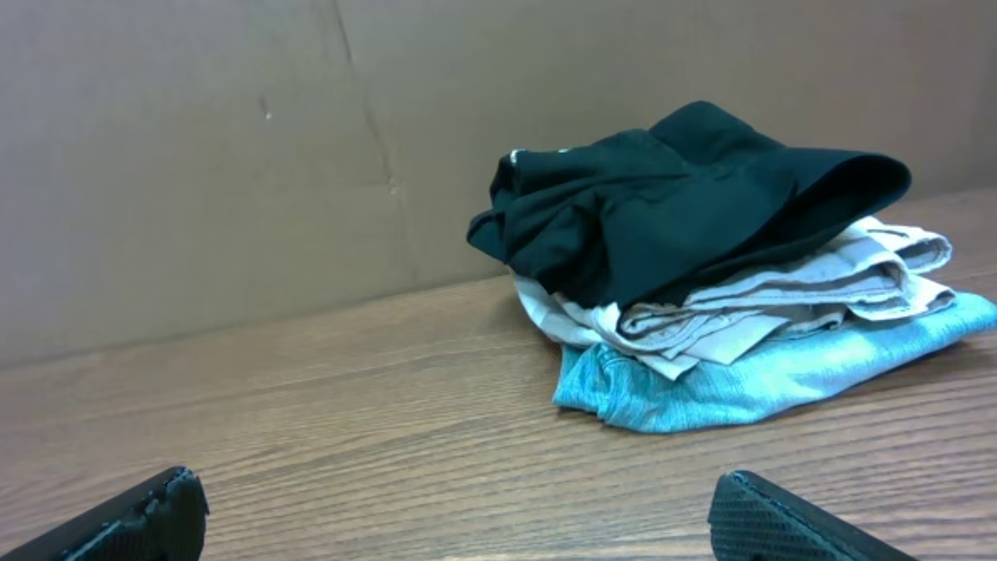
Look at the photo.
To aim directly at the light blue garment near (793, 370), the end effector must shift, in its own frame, down.
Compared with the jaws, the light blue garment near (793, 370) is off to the right.
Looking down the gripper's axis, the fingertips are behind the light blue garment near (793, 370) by 21.9 cm.
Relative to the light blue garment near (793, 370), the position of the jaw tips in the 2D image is lower.
